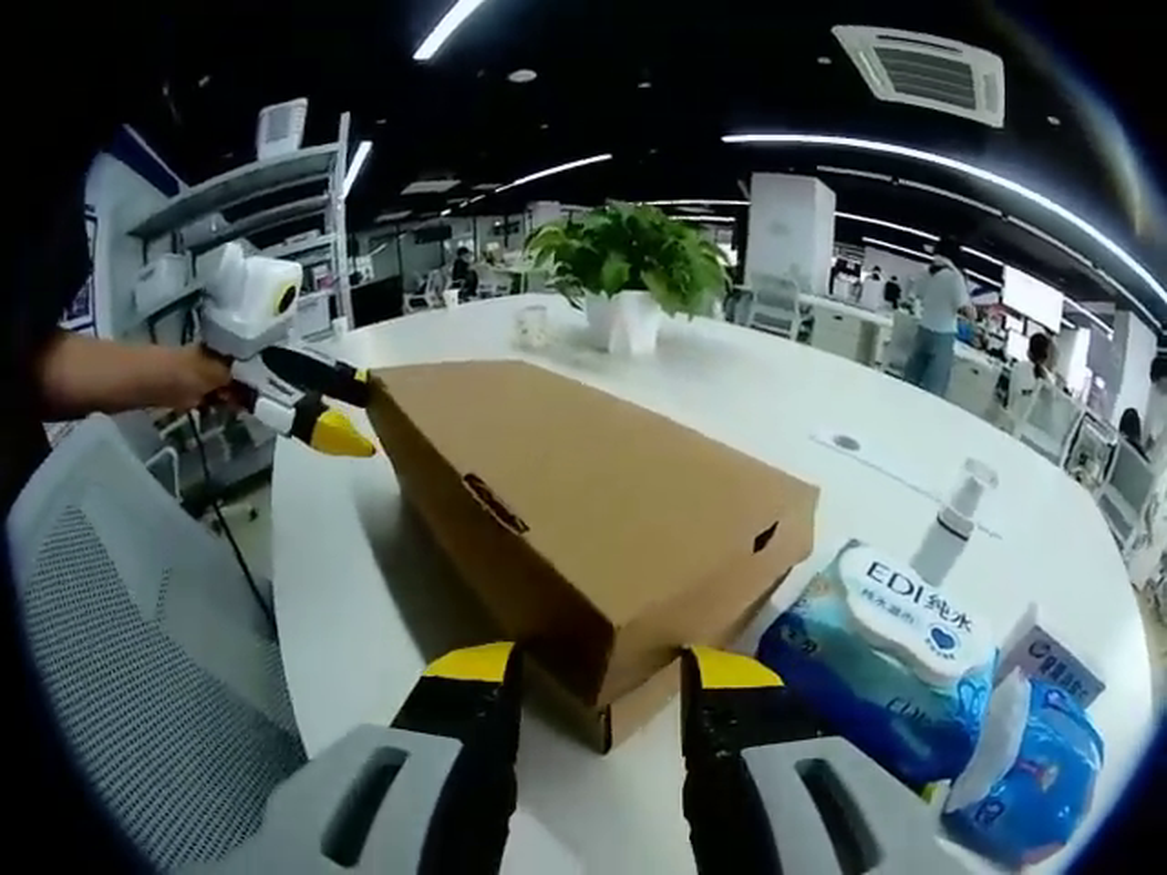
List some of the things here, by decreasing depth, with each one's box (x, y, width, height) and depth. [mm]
gray mesh chair: [746, 273, 56, 68]; 2843 mm
gray mesh chair: [883, 310, 36, 67]; 1988 mm
glass cup: [516, 306, 33, 44]; 737 mm
green potted plant: [527, 202, 201, 152]; 551 mm

